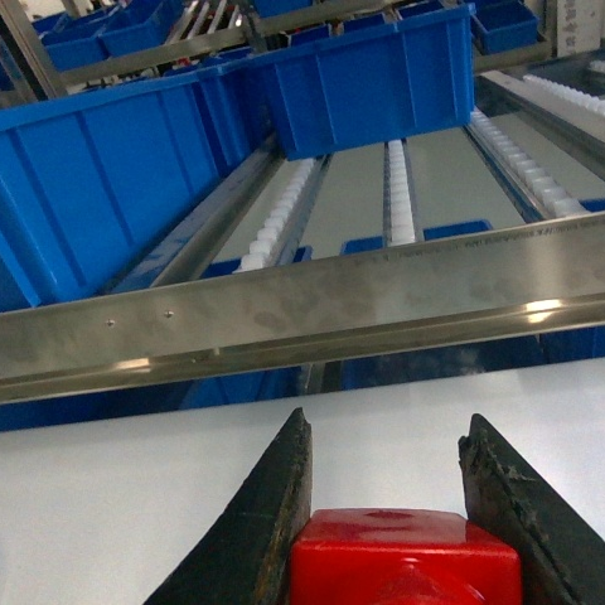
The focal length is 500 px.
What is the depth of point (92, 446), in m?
0.547
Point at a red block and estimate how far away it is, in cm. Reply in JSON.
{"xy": [407, 553], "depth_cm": 7.0}
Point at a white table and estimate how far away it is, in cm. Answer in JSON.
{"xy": [556, 417], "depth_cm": 45.1}
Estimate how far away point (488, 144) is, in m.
0.737
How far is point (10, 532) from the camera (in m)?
0.478
